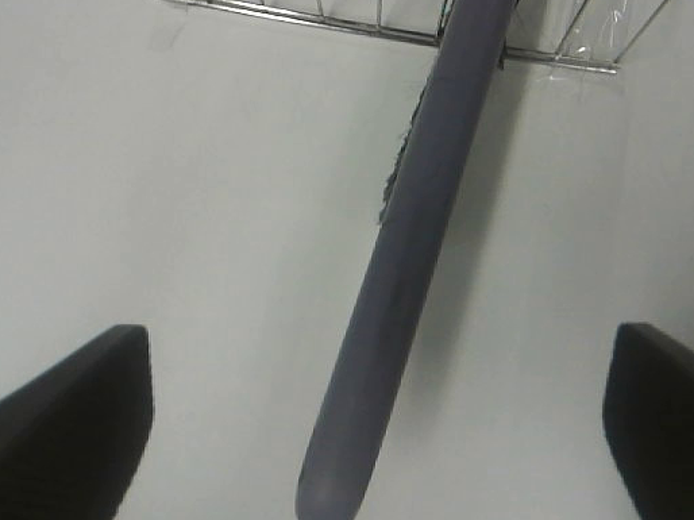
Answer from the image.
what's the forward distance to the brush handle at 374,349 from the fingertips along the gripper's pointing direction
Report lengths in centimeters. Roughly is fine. 13 centimeters.
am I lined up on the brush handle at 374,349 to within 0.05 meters No.
